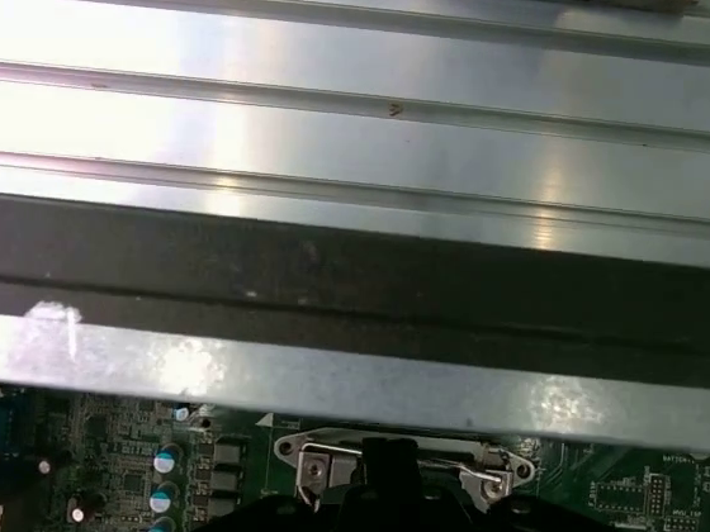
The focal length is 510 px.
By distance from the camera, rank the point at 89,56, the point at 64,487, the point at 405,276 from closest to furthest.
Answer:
the point at 405,276
the point at 64,487
the point at 89,56

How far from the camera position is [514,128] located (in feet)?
0.737

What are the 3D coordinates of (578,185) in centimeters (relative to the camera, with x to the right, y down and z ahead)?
(10.1, -3.6, 22.5)

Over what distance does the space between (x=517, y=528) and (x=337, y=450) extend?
0.102 m

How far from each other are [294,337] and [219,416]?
0.537 feet

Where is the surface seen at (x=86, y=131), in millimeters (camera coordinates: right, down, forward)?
(-119, -60, 221)

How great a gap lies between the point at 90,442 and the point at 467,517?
15.7 cm

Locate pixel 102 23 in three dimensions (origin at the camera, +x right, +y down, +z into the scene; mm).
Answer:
(-111, -107, 219)

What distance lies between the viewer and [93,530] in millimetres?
195

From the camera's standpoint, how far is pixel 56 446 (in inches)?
7.69

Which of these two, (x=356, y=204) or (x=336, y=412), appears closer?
(x=336, y=412)

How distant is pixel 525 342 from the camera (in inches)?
1.95

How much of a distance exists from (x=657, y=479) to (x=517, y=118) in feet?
0.528

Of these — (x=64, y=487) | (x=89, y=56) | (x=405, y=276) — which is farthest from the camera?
(x=89, y=56)

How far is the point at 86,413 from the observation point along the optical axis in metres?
0.197

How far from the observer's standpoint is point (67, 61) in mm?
219

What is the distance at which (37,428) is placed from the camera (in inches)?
7.70

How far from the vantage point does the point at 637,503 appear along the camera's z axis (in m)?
0.198

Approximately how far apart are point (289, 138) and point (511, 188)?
10.2 centimetres

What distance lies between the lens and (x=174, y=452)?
0.632ft

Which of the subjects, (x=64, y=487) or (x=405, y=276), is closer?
(x=405, y=276)

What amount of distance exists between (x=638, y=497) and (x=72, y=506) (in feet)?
0.726

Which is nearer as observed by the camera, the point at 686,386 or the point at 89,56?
the point at 686,386
